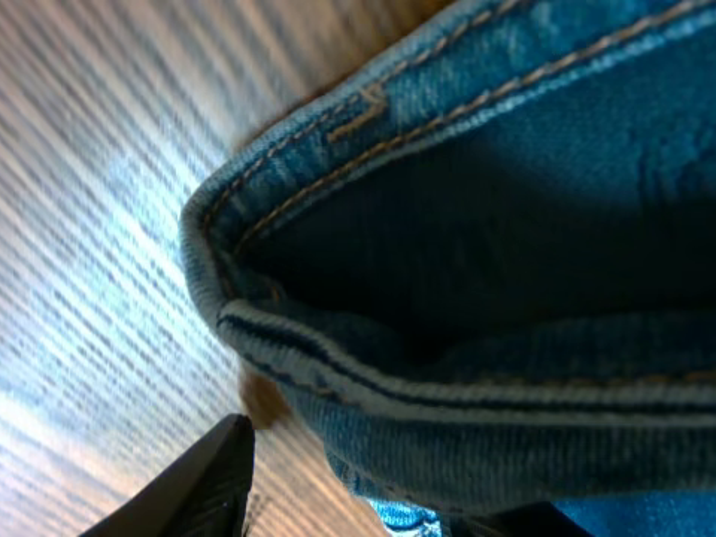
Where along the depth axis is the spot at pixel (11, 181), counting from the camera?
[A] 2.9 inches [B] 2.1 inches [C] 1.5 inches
A
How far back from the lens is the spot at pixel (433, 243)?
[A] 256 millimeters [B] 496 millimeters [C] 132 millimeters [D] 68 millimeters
D
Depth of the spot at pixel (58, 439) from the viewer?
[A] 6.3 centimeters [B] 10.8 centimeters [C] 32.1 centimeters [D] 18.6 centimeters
B
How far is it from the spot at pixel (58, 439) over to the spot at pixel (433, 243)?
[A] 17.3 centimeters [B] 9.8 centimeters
B
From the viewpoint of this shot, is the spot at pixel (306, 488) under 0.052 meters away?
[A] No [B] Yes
A
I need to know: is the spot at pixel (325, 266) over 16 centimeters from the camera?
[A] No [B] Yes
A
